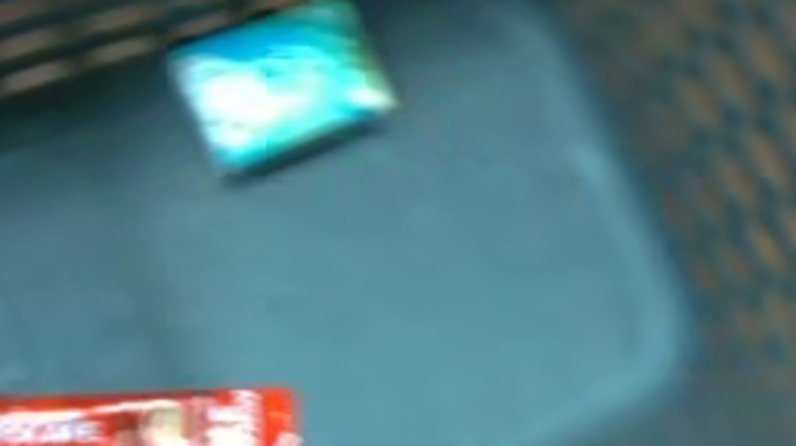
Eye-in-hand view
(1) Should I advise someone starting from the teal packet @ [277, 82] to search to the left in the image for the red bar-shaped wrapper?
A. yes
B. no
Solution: A
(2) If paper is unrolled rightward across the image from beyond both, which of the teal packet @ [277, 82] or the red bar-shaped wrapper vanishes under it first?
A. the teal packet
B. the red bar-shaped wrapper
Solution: B
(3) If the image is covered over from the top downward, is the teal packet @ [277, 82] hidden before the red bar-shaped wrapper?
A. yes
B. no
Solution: A
